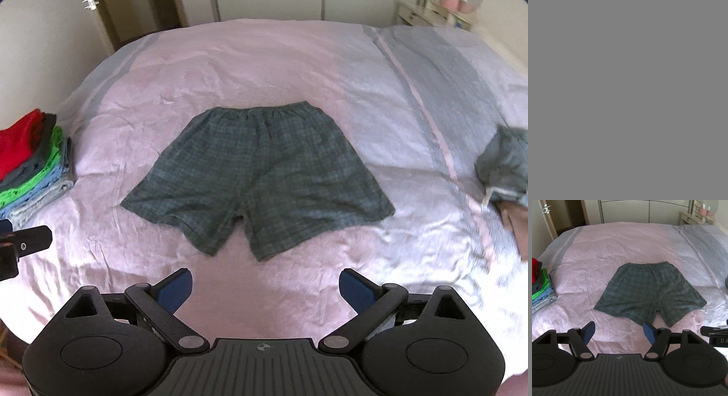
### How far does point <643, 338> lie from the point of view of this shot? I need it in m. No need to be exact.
0.42 meters

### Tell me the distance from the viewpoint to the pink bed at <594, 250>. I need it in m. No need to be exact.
0.75 meters

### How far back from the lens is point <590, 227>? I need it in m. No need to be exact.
1.01 meters

